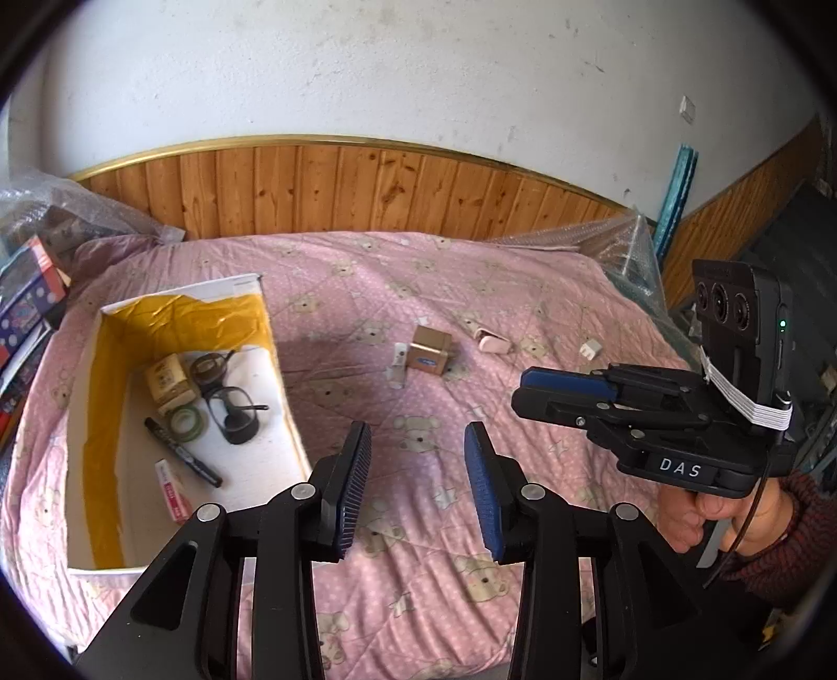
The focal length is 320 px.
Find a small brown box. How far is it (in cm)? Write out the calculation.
Location: (428, 352)
Edges: (424, 370), (435, 329)
Size in the image = √((435 - 424)² + (370 - 329)²) = 42 px
Physical size ≈ 5.9 cm
Distance from the camera = focal length × physical size / size in the image = 320 × 5.9 / 42 = 45.0 cm
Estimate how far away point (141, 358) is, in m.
0.319
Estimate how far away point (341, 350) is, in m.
0.450
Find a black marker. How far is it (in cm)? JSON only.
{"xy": [155, 428], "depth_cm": 27.7}
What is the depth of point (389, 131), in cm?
57.7
